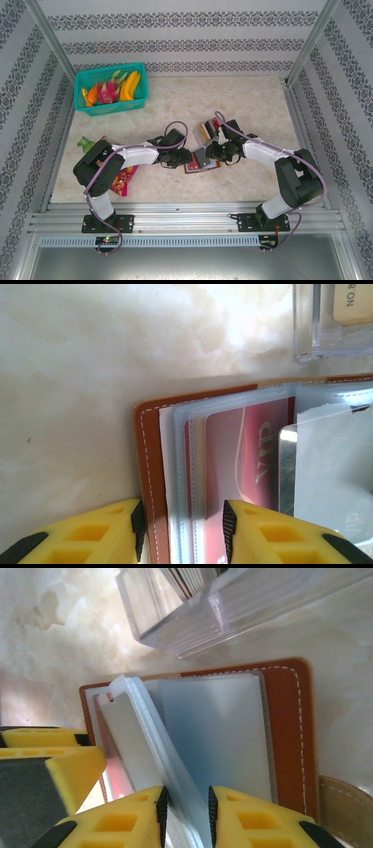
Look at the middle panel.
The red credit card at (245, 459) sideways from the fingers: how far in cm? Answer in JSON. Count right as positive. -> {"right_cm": 2.5}
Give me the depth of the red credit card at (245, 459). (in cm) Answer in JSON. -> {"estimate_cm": 9.6}
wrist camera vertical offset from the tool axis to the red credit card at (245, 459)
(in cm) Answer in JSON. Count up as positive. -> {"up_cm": 1.7}
